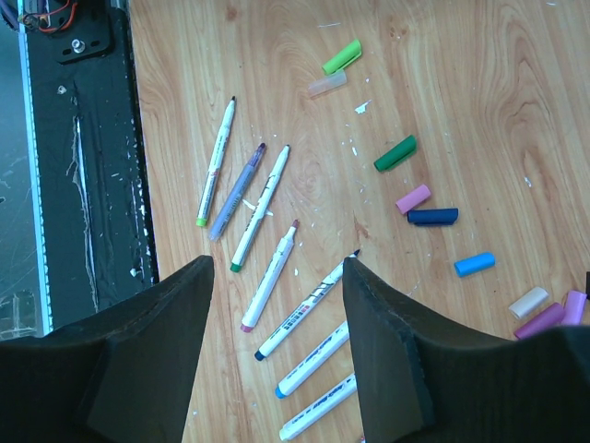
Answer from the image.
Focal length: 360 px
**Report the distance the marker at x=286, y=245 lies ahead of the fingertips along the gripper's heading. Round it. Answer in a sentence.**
The forward distance from the fingertips along the gripper's pointing direction to the marker at x=286, y=245 is 11 cm.

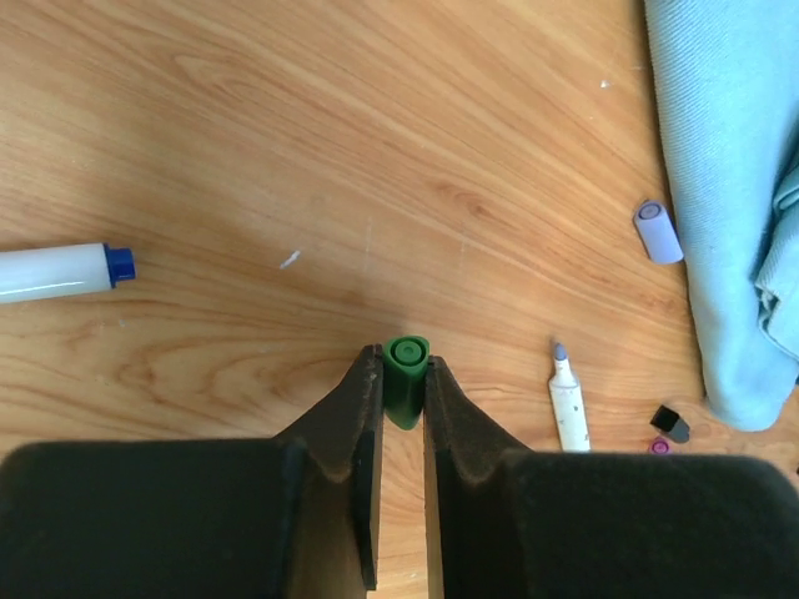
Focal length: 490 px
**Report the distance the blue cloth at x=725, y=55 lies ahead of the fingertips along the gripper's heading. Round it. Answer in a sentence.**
The forward distance from the fingertips along the gripper's pointing direction to the blue cloth at x=725, y=55 is 9 cm.

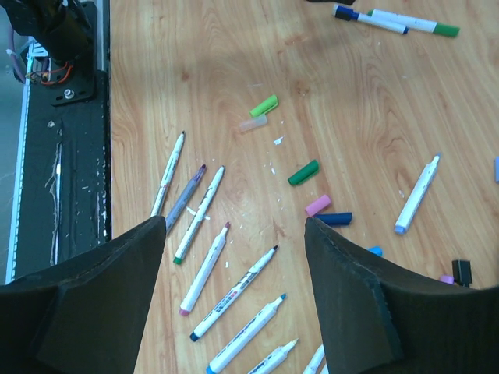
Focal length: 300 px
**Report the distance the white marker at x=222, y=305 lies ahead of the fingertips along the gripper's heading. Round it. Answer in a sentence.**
The forward distance from the fingertips along the gripper's pointing direction to the white marker at x=222, y=305 is 3 cm.

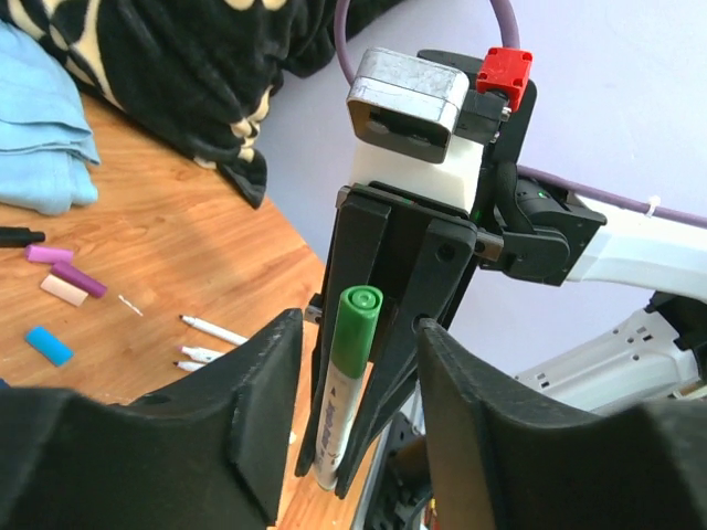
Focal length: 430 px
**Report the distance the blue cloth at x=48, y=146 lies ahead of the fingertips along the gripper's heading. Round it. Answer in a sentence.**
The forward distance from the fingertips along the gripper's pointing direction to the blue cloth at x=48, y=146 is 23 cm.

